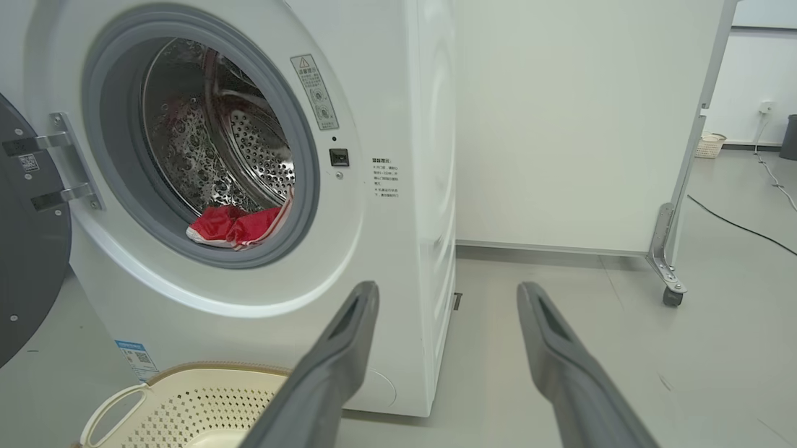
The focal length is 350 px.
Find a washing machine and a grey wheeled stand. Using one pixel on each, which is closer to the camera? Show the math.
Washing machine: pixel (171, 109), depth ≈ 62.5 cm
Grey wheeled stand: pixel (666, 221), depth ≈ 97.8 cm
Comparison: 62.5 < 97.8
Answer: washing machine
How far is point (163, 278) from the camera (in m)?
0.546
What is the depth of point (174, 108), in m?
0.640
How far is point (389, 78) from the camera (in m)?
0.353
